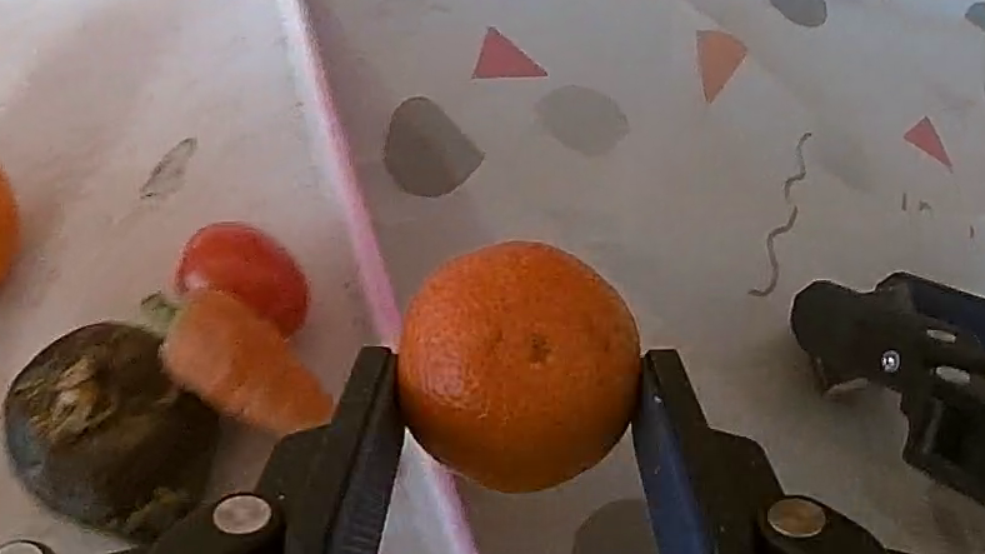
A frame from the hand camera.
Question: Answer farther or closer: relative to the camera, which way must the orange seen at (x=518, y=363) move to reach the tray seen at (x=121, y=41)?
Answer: Farther.

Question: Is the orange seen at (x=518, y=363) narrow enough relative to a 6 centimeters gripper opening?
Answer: Yes.

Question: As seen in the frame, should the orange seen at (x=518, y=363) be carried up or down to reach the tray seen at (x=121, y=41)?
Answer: Up.

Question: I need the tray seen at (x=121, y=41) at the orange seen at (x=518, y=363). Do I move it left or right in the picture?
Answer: Right.

